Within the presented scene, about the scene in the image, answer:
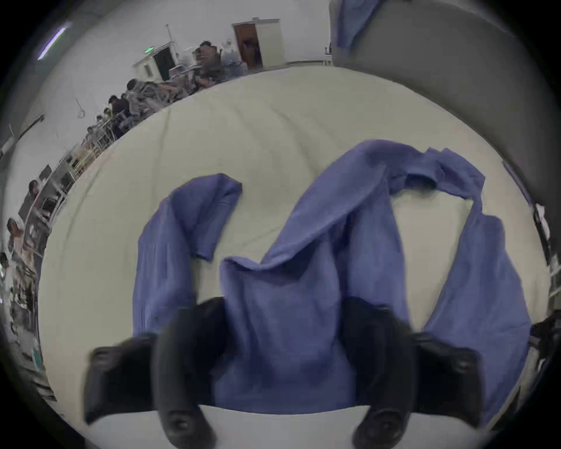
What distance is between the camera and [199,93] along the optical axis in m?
0.568

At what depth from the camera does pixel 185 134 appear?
438 millimetres

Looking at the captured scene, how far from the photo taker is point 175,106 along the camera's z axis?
520 mm
